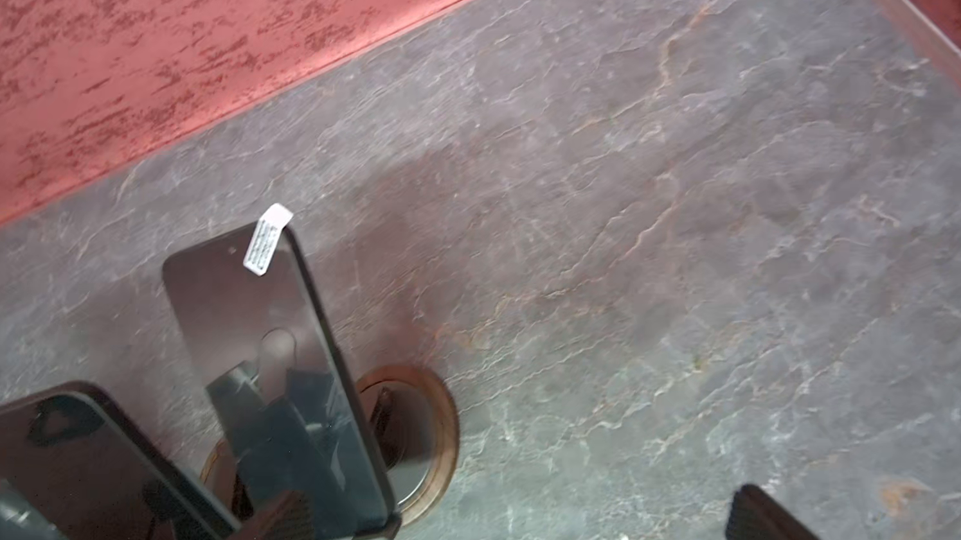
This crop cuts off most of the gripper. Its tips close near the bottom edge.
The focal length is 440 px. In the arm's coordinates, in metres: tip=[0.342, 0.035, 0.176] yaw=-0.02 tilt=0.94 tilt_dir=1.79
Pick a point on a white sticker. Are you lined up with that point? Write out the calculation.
White sticker: pixel (278, 215)
Going straight down, the gripper lands at: (602, 495)
Gap right in the picture ≈ -0.111 m
Gap up in the picture ≈ 0.106 m
Picture right, in the arm's axes = (cos(yaw), sin(yaw)) = (cos(-0.02), sin(-0.02)) = (1.000, -0.020)
Picture up, in the arm's axes = (-sin(yaw), cos(yaw)) = (0.020, 1.000)
Move = gap right * picture right + gap up * picture up = -0.111 * (1.000, -0.020) + 0.106 * (0.020, 1.000) = (-0.109, 0.108) m
Target = tip + move = (0.342, 0.035) + (-0.109, 0.108) = (0.233, 0.143) m
Distance to move = sqrt((-0.109)^2 + 0.108^2) = 0.153 m
Lined up (within 0.02 m)? 0.153 >= 0.02, so no
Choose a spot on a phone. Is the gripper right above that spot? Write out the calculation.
Phone: pixel (252, 322)
Going straight down, the gripper lands at: (602, 495)
Gap right in the picture ≈ -0.136 m
Gap up in the picture ≈ 0.069 m
Picture right, in the arm's axes = (cos(yaw), sin(yaw)) = (cos(-0.02), sin(-0.02)) = (1.000, -0.020)
Picture up, in the arm's axes = (-sin(yaw), cos(yaw)) = (0.020, 1.000)
Move = gap right * picture right + gap up * picture up = -0.136 * (1.000, -0.020) + 0.069 * (0.020, 1.000) = (-0.135, 0.072) m
Target = tip + move = (0.342, 0.035) + (-0.135, 0.072) = (0.207, 0.107) m
Distance to move = sqrt((-0.135)^2 + 0.072^2) = 0.153 m
Lined up (within 0.02 m)? 0.153 >= 0.02, so no
